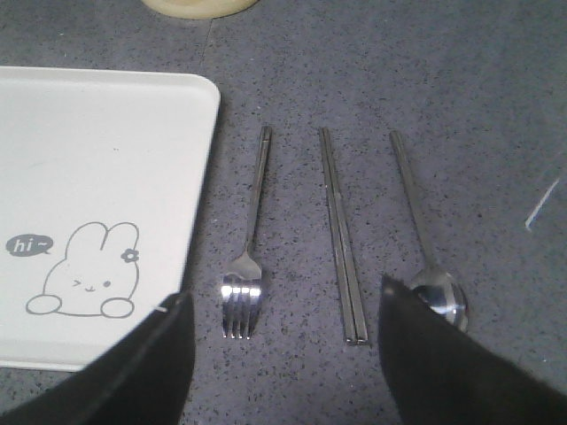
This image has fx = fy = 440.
Prompt: To push the spoon at (434, 283) closer to the fork at (241, 289), which way in the camera image should the gripper shove it, right or left?
Response: left

Prompt: To shift a zoomed-in viewing window from the spoon at (434, 283) over to the fork at (241, 289), would the window move left or right?
Response: left

